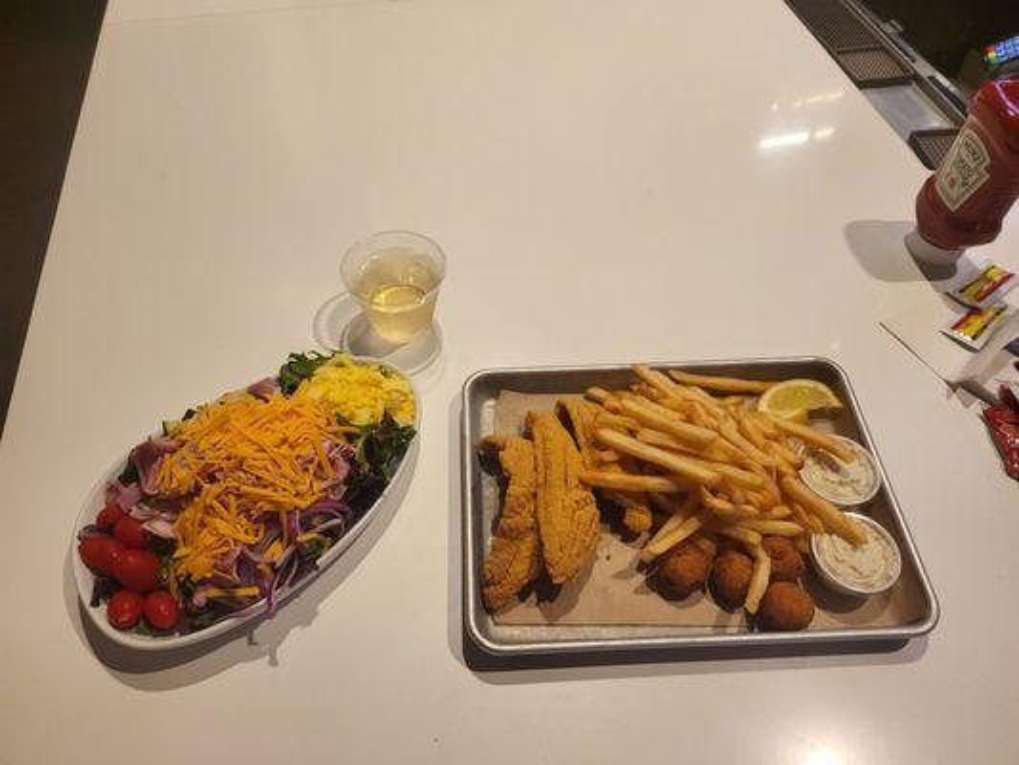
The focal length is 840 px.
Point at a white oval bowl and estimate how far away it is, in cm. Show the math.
Location: (251, 611)
Edges: (86, 611), (411, 461)
Size in the image = sqrt((411 - 86)**2 + (611 - 461)**2) = 358 px
Real size ~ 24.7 cm
Distance = focal length * real size / size in the image = 840 * 24.7 / 358 = 58.0 cm
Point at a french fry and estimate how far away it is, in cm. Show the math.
Location: (708, 463)
Edges: (637, 431), (763, 484)
Size in the image = sqrt((763 - 637)**2 + (484 - 431)**2) = 137 px
Real size ~ 9.9 cm
Distance = focal length * real size / size in the image = 840 * 9.9 / 137 = 60.7 cm
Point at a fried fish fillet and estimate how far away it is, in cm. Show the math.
Location: (513, 528)
Edges: (501, 607), (524, 438)
Size in the image = sqrt((524 - 501)**2 + (607 - 438)**2) = 171 px
Real size ~ 12.4 cm
Distance = focal length * real size / size in the image = 840 * 12.4 / 171 = 60.9 cm
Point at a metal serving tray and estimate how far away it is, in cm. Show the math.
Location: (664, 635)
Edges: (465, 502), (920, 563)
Size in the image = sqrt((920 - 465)**2 + (563 - 502)**2) = 459 px
Real size ~ 33.0 cm
Distance = focal length * real size / size in the image = 840 * 33.0 / 459 = 60.4 cm
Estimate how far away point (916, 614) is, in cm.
60.1
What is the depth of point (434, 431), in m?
0.72
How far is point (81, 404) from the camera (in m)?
0.73
